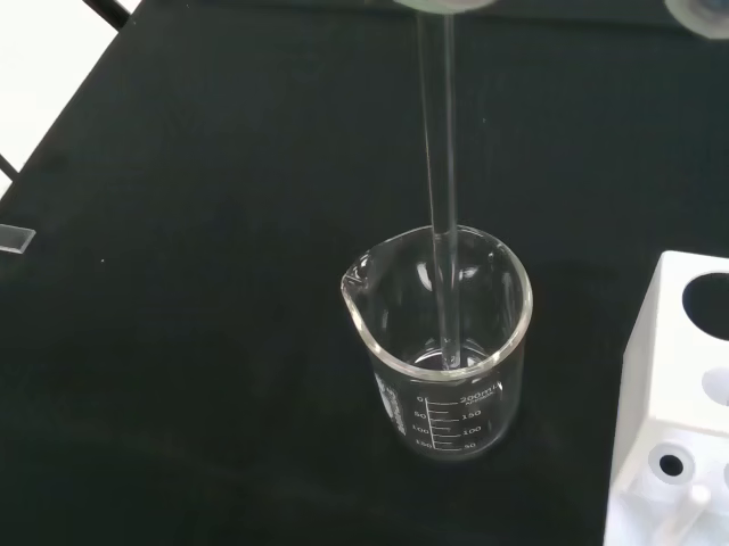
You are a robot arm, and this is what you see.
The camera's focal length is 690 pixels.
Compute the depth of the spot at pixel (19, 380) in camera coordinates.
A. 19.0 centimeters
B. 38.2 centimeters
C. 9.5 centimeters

B

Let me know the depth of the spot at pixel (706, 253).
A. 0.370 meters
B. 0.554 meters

A

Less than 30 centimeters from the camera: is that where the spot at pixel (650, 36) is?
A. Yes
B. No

B

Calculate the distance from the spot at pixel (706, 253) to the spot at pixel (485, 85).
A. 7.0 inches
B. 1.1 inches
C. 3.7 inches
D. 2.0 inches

A

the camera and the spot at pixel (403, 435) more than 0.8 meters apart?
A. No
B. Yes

A

